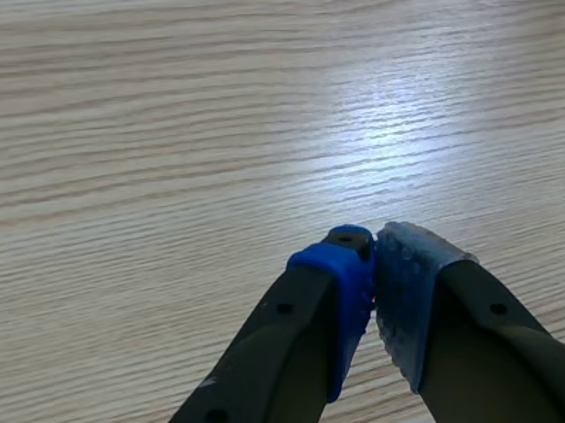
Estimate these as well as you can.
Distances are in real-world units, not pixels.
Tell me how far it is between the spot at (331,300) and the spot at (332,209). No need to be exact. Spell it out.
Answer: nine centimetres
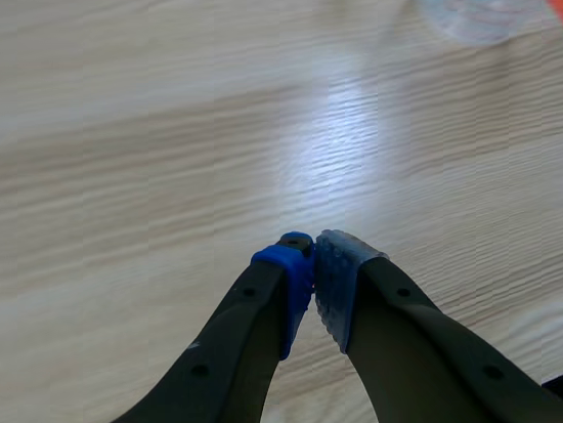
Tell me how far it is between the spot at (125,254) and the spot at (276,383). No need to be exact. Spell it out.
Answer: ten centimetres
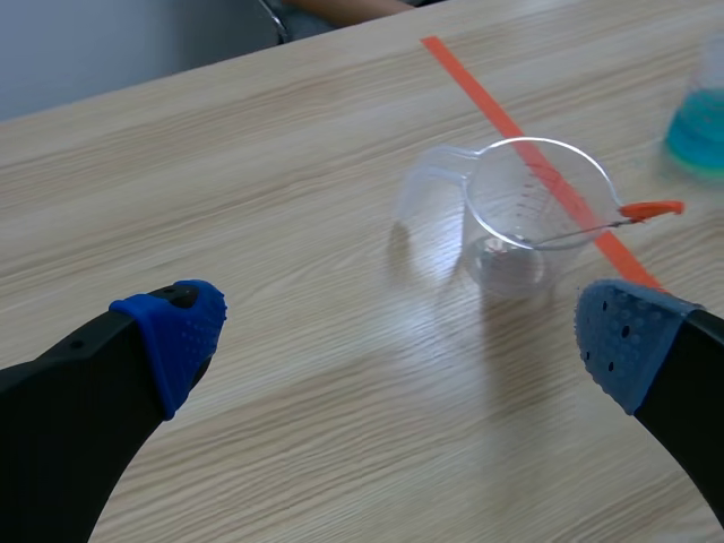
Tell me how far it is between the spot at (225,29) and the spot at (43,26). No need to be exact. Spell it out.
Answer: thirty-nine centimetres
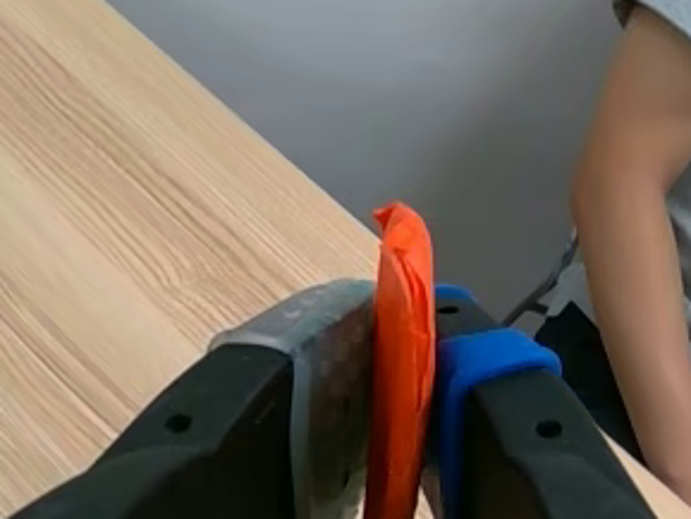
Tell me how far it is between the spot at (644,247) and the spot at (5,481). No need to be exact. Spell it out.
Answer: fifty-one centimetres
